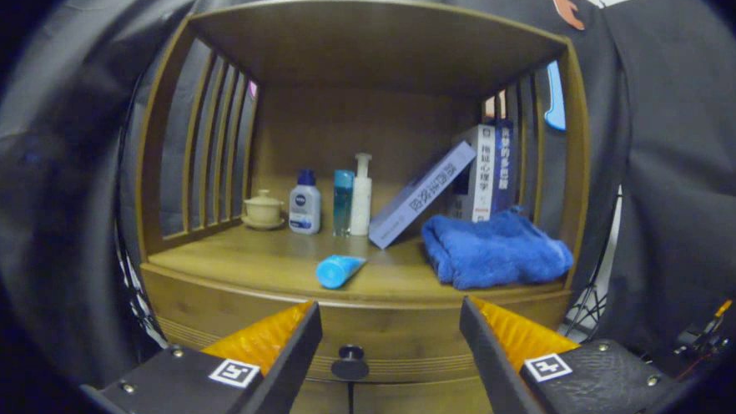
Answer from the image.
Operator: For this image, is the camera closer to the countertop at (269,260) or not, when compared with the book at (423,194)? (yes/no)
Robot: Yes
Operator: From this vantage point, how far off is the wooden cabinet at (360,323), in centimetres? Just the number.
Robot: 24.7
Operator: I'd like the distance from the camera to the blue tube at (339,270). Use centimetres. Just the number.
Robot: 25.8
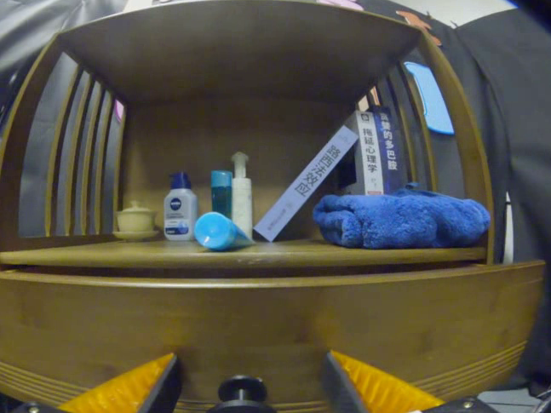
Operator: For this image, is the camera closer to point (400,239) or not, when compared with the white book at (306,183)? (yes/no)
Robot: Yes
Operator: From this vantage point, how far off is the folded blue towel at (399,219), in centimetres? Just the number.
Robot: 23.3
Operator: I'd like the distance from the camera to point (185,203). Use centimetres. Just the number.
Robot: 46.3
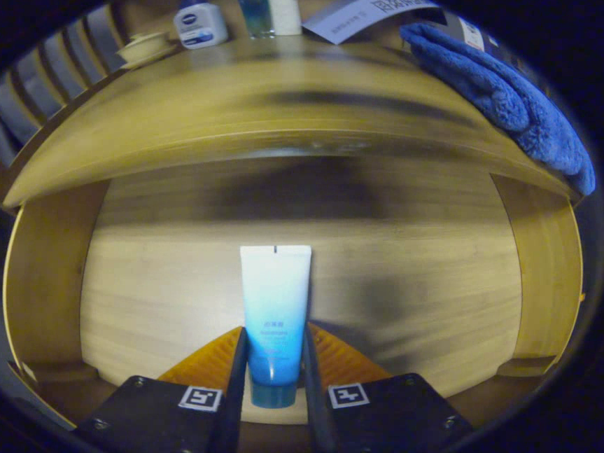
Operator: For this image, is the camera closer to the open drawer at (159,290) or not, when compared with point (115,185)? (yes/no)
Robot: Yes
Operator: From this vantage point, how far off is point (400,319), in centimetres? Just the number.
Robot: 17.6
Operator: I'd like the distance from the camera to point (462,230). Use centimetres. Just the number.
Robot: 21.7
